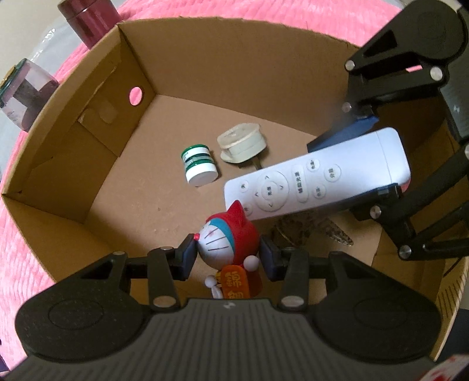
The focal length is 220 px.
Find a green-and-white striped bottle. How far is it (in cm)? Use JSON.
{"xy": [199, 167], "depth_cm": 20.1}
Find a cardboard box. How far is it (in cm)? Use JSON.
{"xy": [73, 164], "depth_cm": 19.0}
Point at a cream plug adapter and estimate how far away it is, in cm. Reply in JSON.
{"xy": [242, 142], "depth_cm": 19.1}
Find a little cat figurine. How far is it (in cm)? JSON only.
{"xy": [227, 237], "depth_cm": 13.3}
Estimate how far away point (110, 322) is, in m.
0.045
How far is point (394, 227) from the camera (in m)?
0.089
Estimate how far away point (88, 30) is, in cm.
32.9
